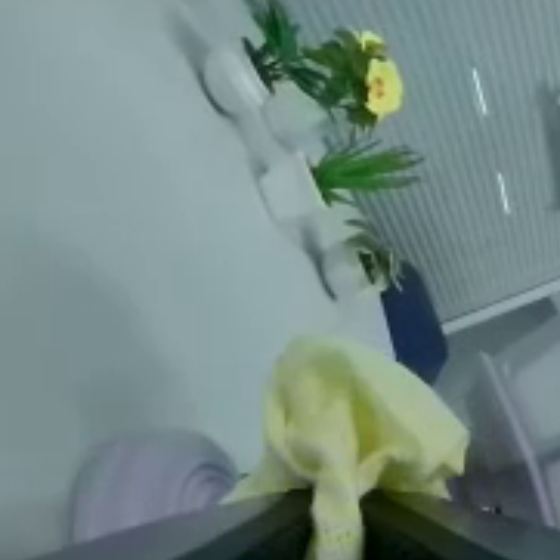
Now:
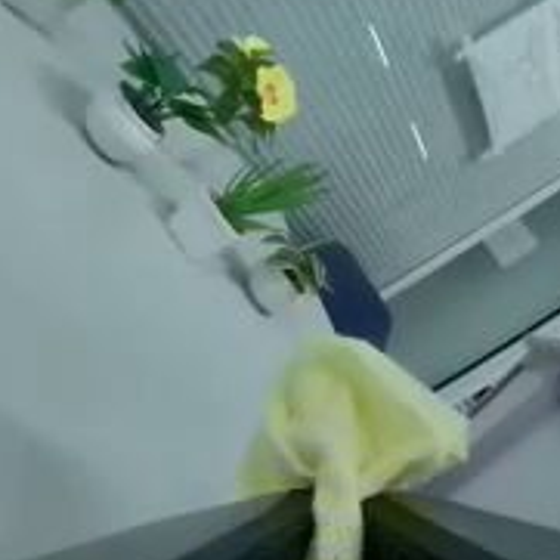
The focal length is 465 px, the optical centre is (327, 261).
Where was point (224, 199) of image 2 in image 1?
[318, 168]
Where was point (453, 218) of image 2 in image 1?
[528, 264]
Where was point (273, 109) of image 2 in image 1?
[378, 102]
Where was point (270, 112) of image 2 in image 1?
[375, 104]
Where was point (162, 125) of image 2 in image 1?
[273, 85]
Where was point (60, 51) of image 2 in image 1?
[188, 4]
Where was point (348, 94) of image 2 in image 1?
[446, 119]
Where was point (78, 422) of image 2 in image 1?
[142, 306]
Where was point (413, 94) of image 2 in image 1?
[510, 131]
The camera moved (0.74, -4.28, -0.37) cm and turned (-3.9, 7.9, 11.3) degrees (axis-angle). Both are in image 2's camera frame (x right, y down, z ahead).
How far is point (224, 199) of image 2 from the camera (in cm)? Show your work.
Same point in image 1: (318, 168)
Lens distortion: small
Without the rotation = (318, 168) rotated by (3.9, -7.9, -11.3) degrees = (231, 143)
Disparity in y = 143 - 199 = -56 px
Pixels from centre = 143 - 261 = -118 px
Depth = (focal length · move down - pixels from centre · move ahead) / disparity = (465 · (-4.28) - (-118) · (-0.37)) / (-56) = (-1990.2 - 43.66) / (-56) = -2033.86 / (-56) = 36.3 cm
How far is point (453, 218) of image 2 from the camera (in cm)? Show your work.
Same point in image 1: (528, 264)
Lens distortion: too large to triangulate
Estimated depth ≈ 128.0 cm
